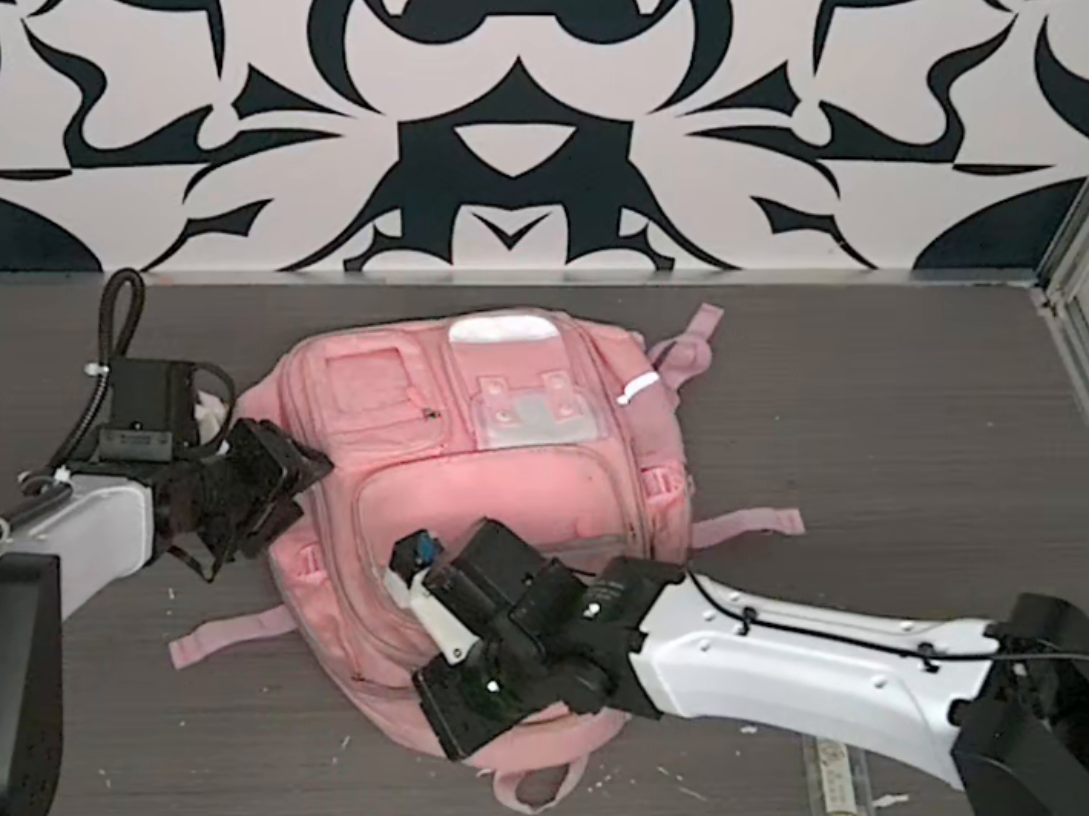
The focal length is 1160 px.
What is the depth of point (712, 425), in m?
1.136
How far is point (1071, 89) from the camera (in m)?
1.113
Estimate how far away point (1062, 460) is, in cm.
113.9
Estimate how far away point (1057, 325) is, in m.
1.261
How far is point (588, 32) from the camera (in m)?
1.074
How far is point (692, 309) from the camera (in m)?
1.209
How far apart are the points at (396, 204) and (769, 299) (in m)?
0.410
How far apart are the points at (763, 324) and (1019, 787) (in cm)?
80.1
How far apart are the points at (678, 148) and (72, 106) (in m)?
0.594
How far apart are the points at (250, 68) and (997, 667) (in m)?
0.849
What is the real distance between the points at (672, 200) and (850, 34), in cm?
23.7
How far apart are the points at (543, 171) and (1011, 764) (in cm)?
82.6
